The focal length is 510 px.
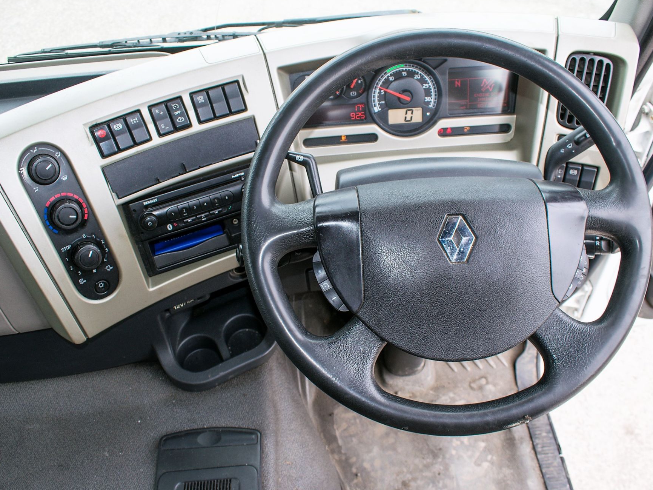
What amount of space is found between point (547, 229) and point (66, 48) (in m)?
1.18

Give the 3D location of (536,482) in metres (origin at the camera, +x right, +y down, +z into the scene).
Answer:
(0.62, 0.71, 1.52)

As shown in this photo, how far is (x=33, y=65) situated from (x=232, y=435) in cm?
101

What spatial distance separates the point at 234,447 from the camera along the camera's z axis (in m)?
1.28

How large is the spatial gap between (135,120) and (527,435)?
4.74ft

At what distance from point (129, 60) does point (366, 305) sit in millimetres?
808

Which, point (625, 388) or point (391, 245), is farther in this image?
point (625, 388)

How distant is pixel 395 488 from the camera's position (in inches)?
58.8

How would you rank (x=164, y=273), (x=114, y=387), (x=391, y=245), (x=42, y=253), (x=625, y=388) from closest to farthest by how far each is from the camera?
(x=391, y=245), (x=42, y=253), (x=164, y=273), (x=114, y=387), (x=625, y=388)

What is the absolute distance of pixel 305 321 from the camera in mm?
1696

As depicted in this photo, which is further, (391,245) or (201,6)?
(201,6)

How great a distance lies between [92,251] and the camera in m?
1.05

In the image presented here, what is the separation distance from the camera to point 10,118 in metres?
0.91

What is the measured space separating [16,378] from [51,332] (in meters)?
0.28

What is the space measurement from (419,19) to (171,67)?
0.54m

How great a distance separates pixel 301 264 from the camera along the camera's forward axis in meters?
1.36

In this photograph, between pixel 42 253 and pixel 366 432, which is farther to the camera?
pixel 366 432

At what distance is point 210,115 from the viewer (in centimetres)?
104

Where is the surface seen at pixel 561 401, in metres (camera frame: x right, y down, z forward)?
(0.33, 0.22, 0.71)

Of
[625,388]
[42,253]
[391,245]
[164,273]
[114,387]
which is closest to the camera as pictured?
[391,245]

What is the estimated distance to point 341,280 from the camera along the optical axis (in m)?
0.76

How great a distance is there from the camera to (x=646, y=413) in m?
1.71

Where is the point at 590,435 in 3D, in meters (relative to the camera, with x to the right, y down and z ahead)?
(0.85, 0.61, 1.66)
